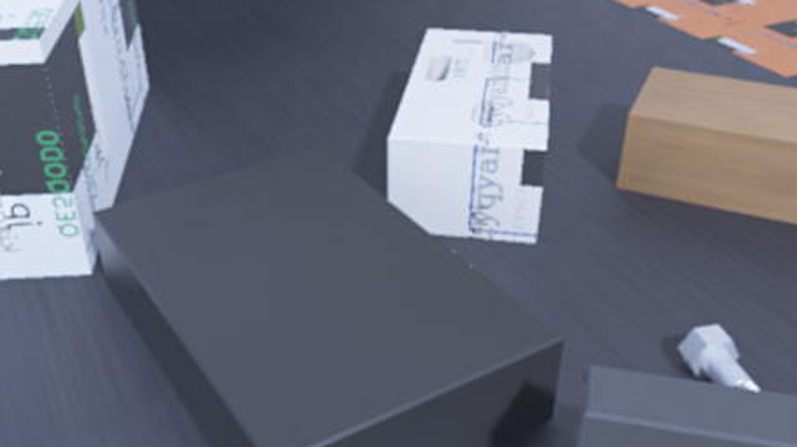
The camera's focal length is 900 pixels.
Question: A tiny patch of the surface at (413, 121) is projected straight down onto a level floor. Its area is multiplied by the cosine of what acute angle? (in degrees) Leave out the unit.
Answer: 0

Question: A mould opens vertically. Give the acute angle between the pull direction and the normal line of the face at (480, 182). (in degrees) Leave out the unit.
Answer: 90

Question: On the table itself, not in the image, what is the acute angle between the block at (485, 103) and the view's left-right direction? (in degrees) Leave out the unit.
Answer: 81

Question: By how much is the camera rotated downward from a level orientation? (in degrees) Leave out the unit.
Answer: 32

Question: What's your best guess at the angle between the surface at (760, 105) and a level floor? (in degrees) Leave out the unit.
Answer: 0

